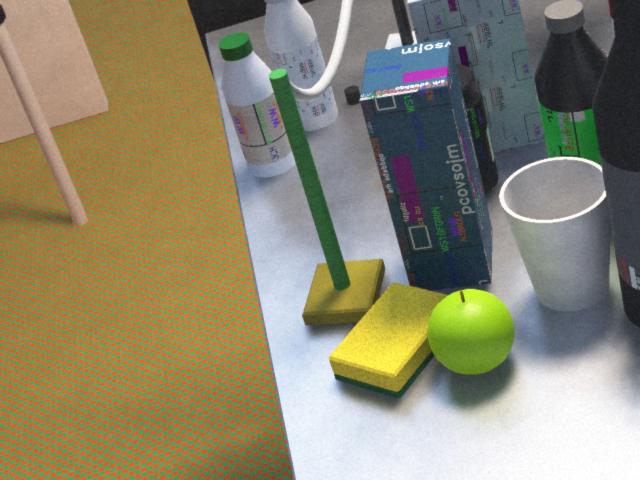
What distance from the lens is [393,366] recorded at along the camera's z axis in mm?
1053

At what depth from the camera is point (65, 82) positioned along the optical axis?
115.47 inches

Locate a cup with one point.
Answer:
(563, 244)

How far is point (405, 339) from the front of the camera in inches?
42.31

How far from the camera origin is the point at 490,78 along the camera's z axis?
1.25m

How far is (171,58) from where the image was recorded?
3.12 metres

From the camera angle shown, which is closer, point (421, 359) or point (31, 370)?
point (421, 359)

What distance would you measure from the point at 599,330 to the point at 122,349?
136.2cm

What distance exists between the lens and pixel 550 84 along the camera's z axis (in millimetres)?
1105

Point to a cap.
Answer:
[352, 95]

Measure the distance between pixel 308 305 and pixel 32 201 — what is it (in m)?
1.71

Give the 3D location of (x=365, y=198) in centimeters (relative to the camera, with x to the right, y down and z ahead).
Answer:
(4.2, -3.8, 128.6)

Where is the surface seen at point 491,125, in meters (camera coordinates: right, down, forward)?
(0.157, -0.105, 1.276)

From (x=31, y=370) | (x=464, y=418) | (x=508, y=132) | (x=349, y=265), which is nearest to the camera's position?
(x=464, y=418)

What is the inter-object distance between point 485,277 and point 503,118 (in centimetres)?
19.7

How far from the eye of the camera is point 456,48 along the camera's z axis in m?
1.23

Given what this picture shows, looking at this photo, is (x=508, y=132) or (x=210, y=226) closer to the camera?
(x=508, y=132)

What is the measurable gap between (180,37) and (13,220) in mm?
689

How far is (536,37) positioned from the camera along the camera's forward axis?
144.3 centimetres
